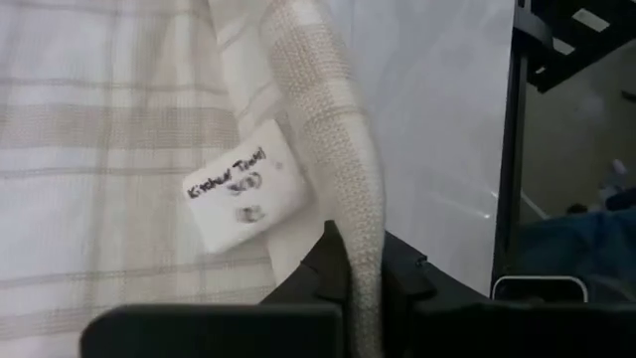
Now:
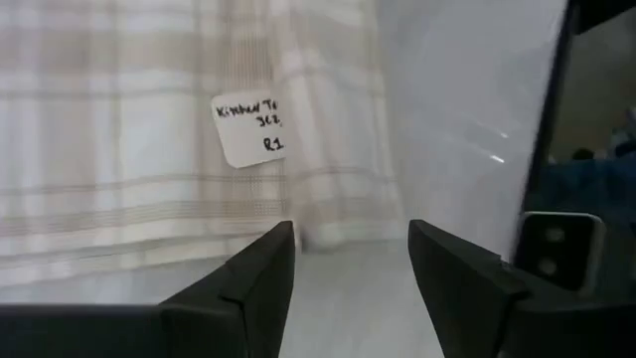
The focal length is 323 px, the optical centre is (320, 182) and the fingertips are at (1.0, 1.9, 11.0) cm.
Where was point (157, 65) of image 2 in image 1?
[49, 139]
